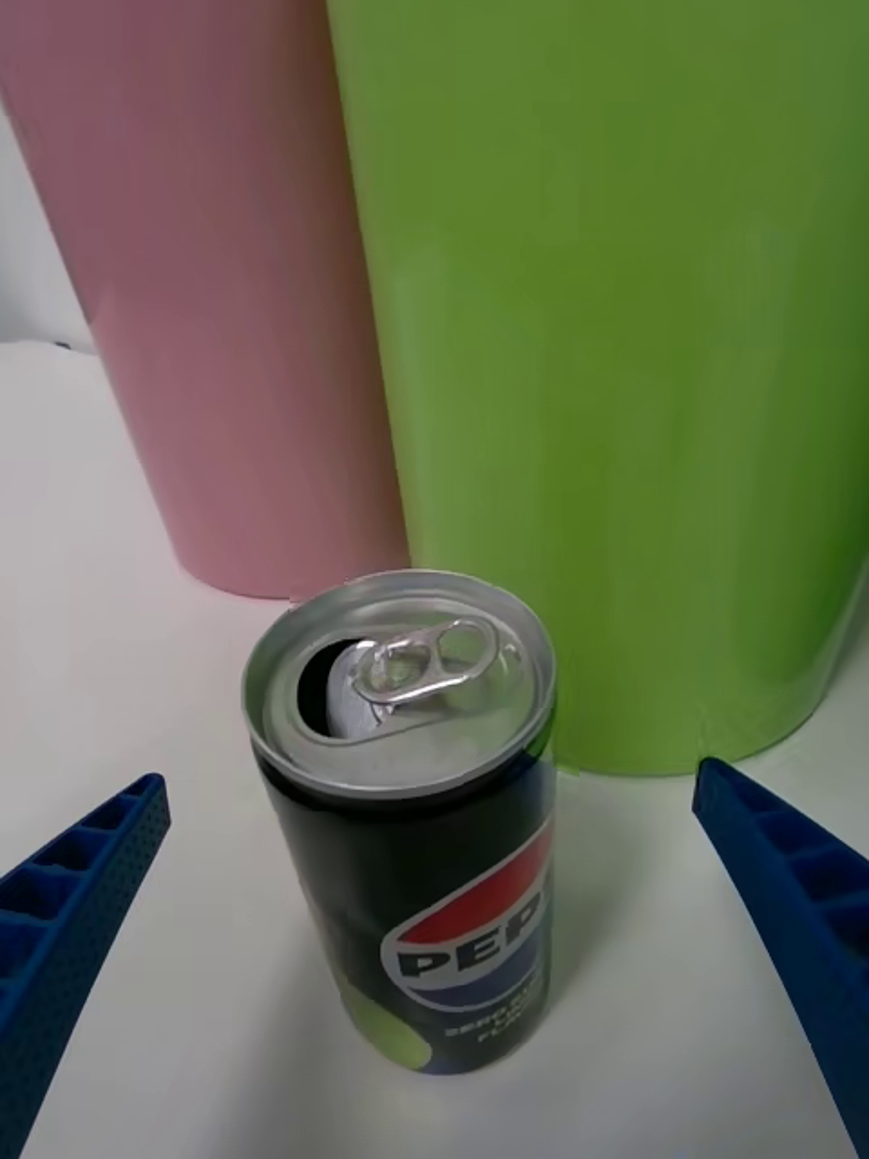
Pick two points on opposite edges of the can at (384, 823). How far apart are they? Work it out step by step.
Physical size ≈ 4.7 cm
Edges: (279, 823), (553, 823)
Size in the image = 553 - 279 = 274 px
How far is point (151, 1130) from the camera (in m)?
0.154
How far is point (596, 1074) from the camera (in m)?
0.154
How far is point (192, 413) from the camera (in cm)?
26.2
